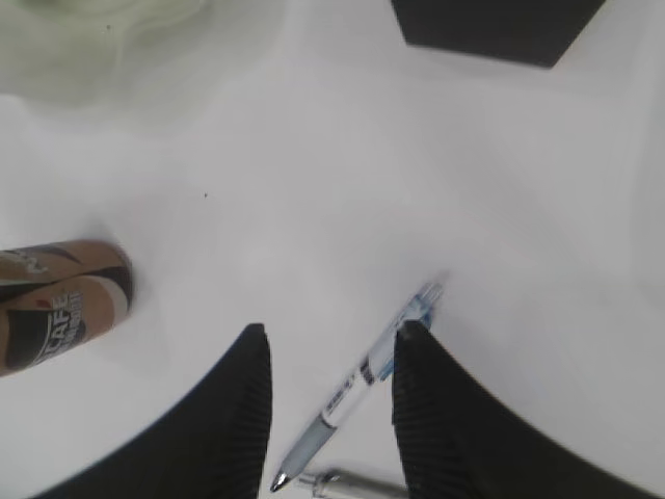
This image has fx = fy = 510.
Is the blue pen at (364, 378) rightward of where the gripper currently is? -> yep
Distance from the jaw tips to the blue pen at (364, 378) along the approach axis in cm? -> 10.5
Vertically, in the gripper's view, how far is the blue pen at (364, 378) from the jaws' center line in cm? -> down by 10.3
